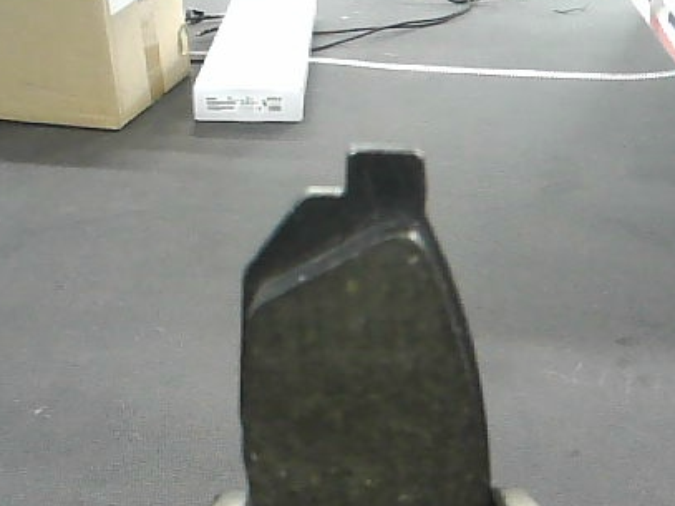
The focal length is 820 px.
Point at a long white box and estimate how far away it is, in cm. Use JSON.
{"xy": [251, 78], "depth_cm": 106.7}
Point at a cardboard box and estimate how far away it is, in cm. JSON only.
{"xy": [82, 50], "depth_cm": 97.8}
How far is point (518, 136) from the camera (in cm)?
104.2
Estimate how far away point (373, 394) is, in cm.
11.5
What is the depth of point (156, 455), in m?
0.547
